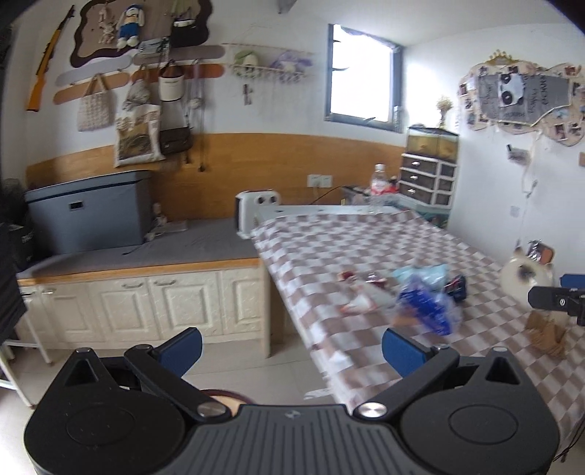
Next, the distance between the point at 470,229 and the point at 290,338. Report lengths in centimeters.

125.2

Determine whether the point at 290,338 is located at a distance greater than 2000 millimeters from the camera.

No.

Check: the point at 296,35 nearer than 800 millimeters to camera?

No.

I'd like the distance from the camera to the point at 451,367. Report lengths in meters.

0.079

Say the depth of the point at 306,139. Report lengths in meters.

1.638

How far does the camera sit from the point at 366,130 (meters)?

1.721

